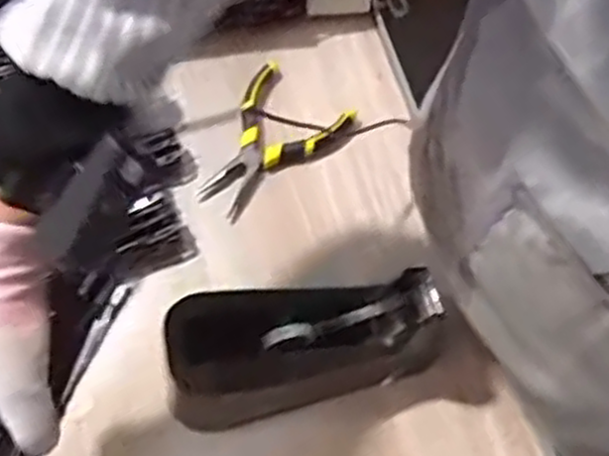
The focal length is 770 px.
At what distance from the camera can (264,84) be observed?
0.698 metres

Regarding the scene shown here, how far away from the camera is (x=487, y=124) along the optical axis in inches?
15.62

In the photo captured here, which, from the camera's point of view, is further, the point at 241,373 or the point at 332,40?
the point at 332,40

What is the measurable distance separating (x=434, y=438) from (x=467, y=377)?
0.053m

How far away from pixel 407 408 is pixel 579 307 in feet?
0.863

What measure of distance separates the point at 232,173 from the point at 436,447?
274 millimetres

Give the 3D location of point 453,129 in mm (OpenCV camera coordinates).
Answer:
(86, -58, 446)

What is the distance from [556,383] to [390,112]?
0.348 meters

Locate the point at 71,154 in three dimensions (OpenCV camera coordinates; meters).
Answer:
(-0.117, -0.037, 0.378)

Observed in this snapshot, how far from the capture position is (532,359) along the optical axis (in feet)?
1.488

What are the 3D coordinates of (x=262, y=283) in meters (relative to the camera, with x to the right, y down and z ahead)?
(-0.036, 0.045, 0.653)

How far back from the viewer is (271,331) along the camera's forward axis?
538mm

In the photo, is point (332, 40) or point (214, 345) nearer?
point (214, 345)

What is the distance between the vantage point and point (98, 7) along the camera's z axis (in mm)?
353

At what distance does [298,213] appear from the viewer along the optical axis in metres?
0.673

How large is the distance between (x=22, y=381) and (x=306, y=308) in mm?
213

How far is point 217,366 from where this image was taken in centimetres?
51.8

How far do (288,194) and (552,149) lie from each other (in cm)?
35.0

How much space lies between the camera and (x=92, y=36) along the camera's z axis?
355 millimetres

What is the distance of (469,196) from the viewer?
0.426 meters
